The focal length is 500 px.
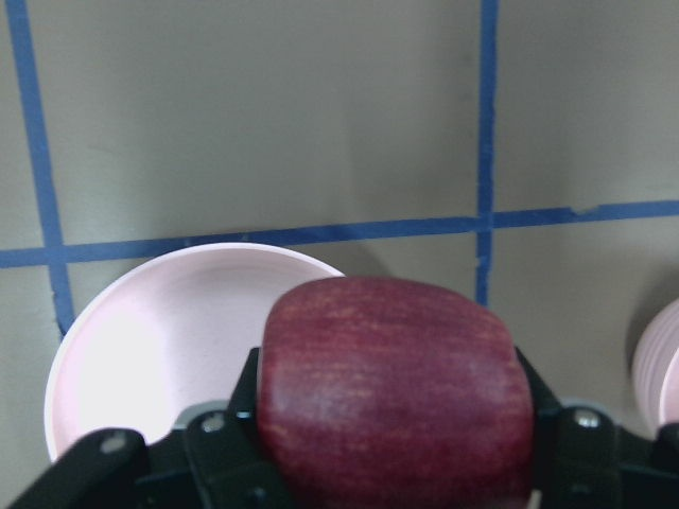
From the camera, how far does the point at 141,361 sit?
0.919 feet

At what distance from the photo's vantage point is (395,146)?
0.280 m

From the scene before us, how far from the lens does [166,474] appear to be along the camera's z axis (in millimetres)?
99

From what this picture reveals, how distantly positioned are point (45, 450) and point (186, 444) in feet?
0.833

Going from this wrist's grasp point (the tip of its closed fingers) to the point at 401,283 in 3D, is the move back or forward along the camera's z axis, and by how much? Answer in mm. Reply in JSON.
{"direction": "back", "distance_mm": 22}

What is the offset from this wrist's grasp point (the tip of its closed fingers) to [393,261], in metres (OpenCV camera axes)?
(0.015, -0.033, 0.134)

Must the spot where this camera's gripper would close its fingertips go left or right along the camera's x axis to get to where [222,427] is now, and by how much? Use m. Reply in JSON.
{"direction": "left", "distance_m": 0.038}

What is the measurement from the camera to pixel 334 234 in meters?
0.286

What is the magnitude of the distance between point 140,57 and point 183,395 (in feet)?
0.614

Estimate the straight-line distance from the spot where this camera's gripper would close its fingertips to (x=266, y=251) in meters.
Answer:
0.117

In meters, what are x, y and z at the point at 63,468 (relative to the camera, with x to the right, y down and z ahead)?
(-0.054, 0.041, 0.093)

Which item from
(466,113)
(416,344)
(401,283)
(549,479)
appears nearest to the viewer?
(549,479)

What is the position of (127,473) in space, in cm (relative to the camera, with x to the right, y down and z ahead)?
(-4.3, 4.3, 9.7)

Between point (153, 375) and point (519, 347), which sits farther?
point (519, 347)

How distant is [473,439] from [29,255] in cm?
26.0

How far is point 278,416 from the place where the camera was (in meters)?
0.109

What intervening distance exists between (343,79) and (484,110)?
0.082 m

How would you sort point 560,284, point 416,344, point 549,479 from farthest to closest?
point 560,284 > point 416,344 > point 549,479

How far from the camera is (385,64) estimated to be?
270 millimetres

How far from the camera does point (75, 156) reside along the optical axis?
0.261m

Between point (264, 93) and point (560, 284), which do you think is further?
point (560, 284)

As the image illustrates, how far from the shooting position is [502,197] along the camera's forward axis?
29.3cm

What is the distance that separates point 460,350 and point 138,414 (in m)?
0.237

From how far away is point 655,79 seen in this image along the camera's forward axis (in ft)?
0.950

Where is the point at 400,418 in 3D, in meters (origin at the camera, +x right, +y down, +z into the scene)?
(0.011, 0.035, 0.105)

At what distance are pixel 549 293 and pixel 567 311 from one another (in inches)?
0.72
